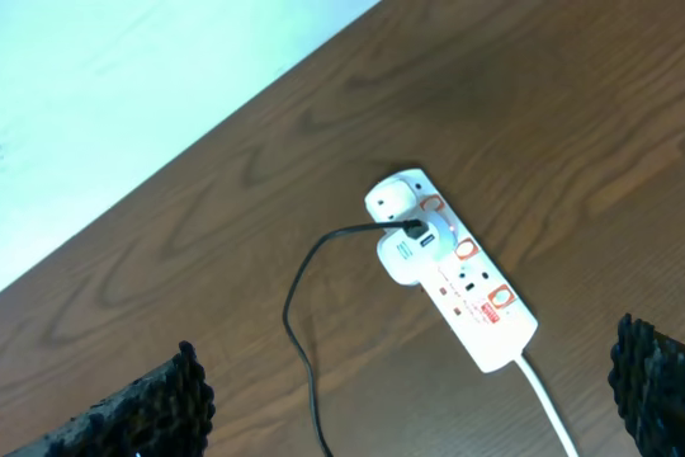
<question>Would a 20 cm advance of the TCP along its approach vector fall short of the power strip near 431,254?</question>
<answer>Yes</answer>
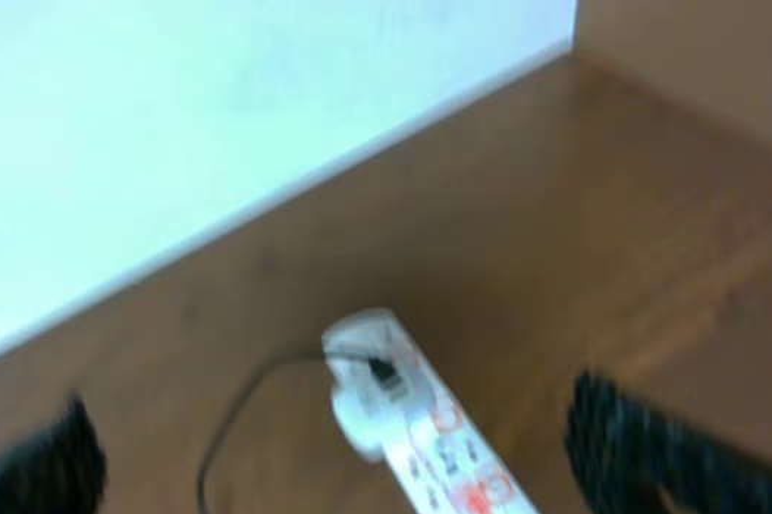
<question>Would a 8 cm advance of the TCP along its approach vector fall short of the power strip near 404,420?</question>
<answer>Yes</answer>
